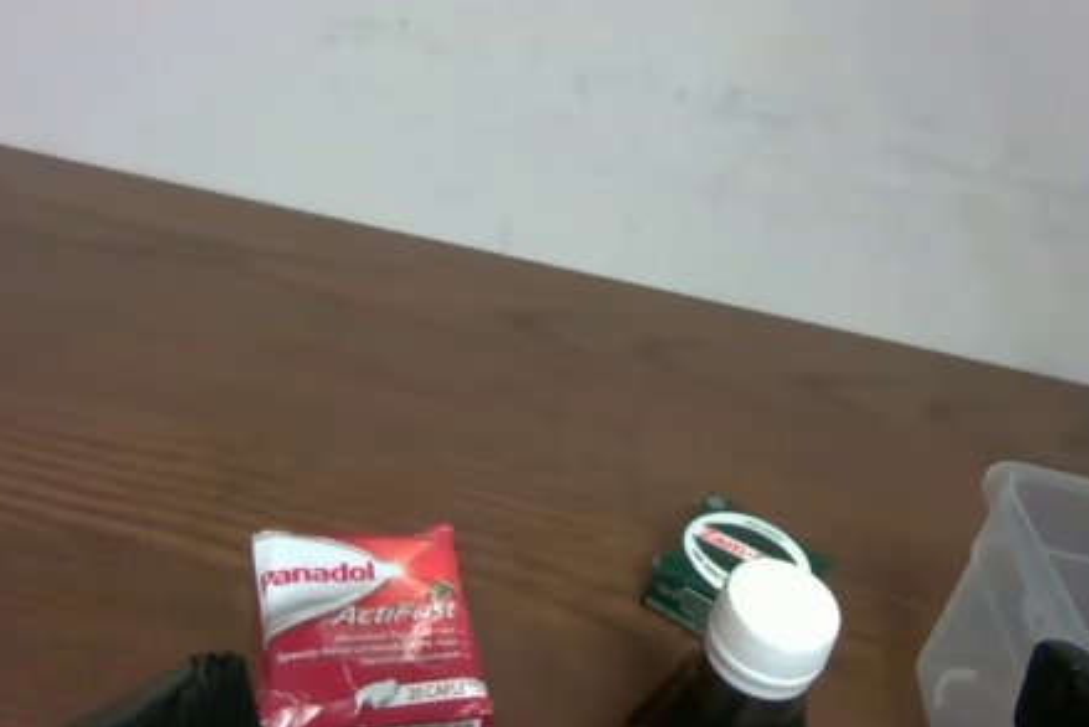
Please work out how wide the white cap is. Approx. 1.1 inches.
Which of these two is further from the camera: the white cap, the small green box? The small green box.
